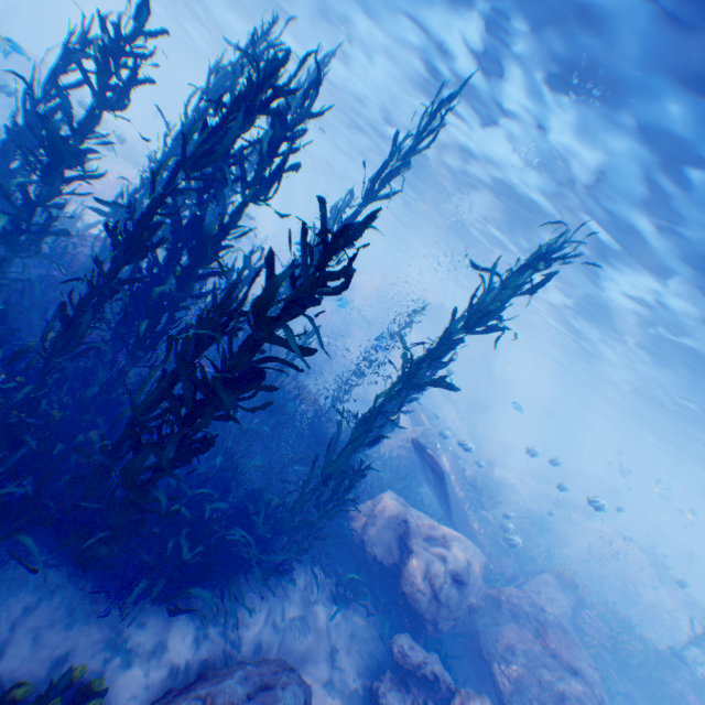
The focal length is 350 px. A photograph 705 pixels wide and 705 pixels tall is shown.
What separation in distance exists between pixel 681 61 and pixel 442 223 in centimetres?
2095

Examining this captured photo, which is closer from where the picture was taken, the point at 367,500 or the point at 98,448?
the point at 98,448

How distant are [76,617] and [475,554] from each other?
7944mm

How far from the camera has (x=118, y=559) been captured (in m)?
4.97

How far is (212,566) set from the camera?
513 cm

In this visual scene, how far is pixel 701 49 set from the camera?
6805 millimetres

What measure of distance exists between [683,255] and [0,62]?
31.6 m

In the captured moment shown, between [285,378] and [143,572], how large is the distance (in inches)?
277

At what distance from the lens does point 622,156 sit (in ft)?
33.5

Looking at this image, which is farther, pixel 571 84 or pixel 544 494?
pixel 544 494

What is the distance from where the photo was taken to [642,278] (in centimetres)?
1462

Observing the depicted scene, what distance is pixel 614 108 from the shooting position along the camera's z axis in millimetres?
9141

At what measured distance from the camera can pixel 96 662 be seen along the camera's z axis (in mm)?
4172

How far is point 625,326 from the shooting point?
19797 mm

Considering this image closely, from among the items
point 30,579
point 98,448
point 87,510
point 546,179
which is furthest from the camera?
point 546,179

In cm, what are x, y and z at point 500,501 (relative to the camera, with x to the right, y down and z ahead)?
(909, 916, 2162)

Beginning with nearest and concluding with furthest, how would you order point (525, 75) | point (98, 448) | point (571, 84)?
point (98, 448) < point (571, 84) < point (525, 75)

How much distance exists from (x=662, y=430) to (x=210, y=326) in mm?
42915

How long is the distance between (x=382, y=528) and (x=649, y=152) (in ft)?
39.8

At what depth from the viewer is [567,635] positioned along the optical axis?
343 inches

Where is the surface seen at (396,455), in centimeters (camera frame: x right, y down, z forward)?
(185, 439, 1502)

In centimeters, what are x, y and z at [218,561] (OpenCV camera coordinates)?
(-224, 350, 590)

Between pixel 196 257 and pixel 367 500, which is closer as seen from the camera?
pixel 196 257
